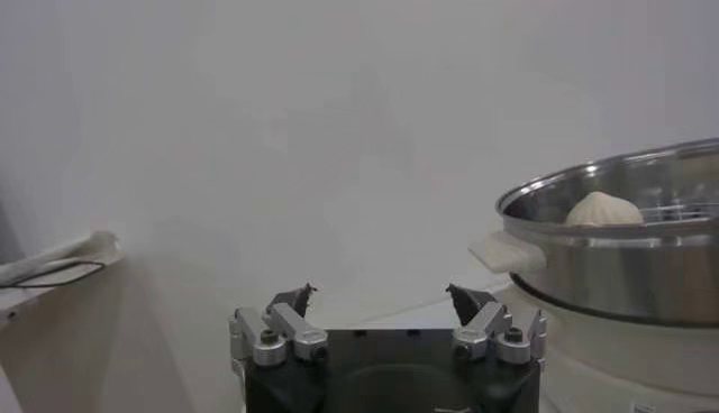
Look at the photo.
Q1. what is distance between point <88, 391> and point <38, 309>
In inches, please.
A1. 7.3

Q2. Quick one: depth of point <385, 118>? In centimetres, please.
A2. 64.7

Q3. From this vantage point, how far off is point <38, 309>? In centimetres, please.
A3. 66.9

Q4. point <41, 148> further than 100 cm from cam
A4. no

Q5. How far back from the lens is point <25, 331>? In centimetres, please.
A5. 67.6

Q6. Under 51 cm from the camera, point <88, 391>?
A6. no

